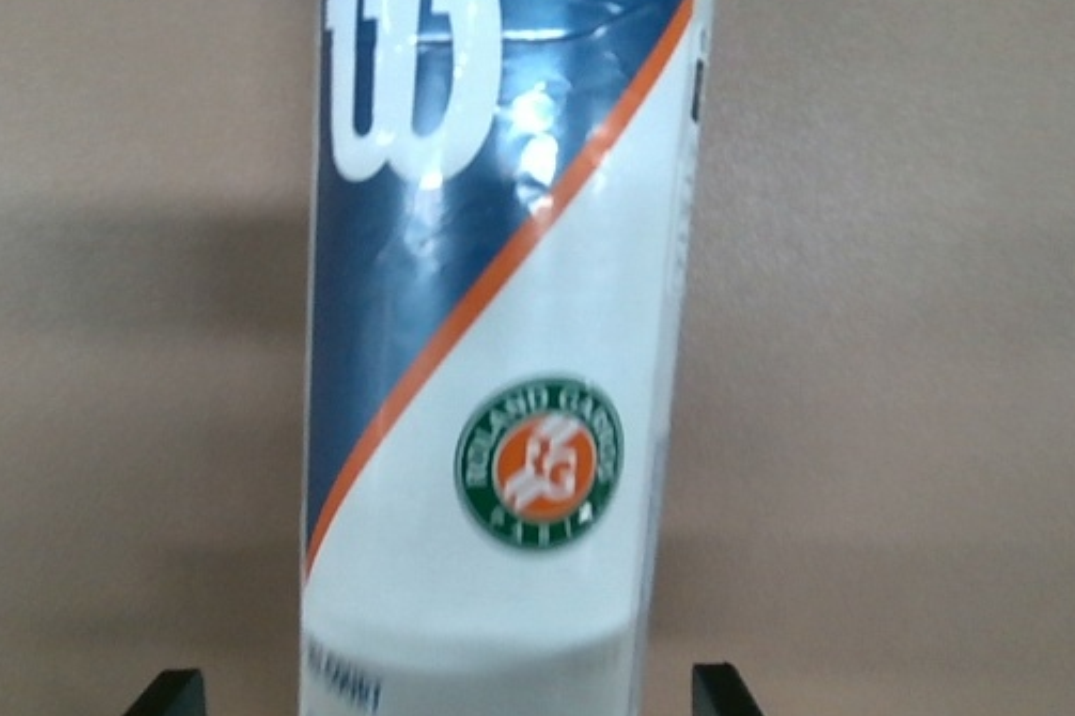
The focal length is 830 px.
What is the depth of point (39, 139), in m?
0.195
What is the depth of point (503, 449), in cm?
13.4
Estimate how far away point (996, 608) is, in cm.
21.0
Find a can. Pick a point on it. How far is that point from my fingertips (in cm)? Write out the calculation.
Where the fingertips would meet: pixel (450, 682), depth ≈ 16.4 cm
Can: pixel (501, 402), depth ≈ 13.2 cm
Ahead = object depth - fingertip depth = 13.2 - 16.4 = -3.2 cm
Right of the fingertips ≈ 1.0 cm
Down from the fingertips ≈ -5.6 cm
Total distance = √(ahead² + right² + down²) = √((-3.2)² + 1.0² + (-5.6)²) = 6.5 cm
